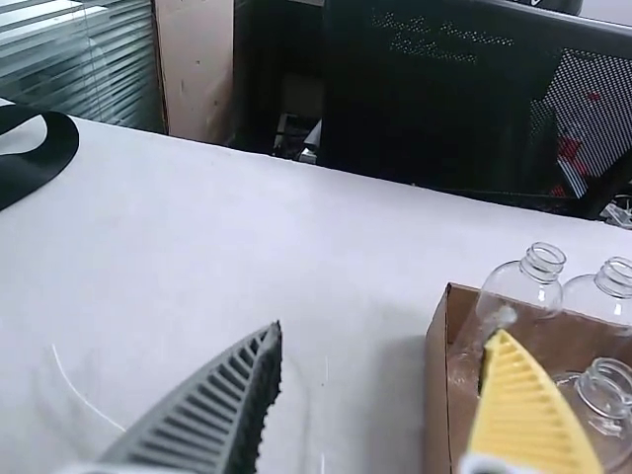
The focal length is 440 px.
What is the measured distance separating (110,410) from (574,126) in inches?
26.91

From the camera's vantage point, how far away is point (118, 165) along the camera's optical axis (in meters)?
0.543

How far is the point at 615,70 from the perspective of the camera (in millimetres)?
590

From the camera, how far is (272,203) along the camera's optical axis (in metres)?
0.514

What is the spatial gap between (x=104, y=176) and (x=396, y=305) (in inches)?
14.33

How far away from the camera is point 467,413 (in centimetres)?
32.5

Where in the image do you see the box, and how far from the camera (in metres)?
[444, 346], 0.304 metres

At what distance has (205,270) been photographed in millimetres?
416

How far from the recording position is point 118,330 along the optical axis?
0.351 meters

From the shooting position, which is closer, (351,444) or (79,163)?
(351,444)

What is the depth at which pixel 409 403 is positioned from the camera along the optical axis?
1.081 feet

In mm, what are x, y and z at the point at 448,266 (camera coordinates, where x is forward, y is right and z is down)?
(458, 137, 27)

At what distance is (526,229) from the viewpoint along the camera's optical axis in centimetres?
52.5

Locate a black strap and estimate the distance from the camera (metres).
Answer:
[35,148], 0.540 metres

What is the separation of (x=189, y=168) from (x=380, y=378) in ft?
1.163

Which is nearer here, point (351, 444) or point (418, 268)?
point (351, 444)

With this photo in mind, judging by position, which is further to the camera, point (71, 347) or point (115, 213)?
point (115, 213)

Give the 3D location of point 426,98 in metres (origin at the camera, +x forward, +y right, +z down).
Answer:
(0.650, 0.161, -0.206)

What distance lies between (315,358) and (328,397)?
3.4cm
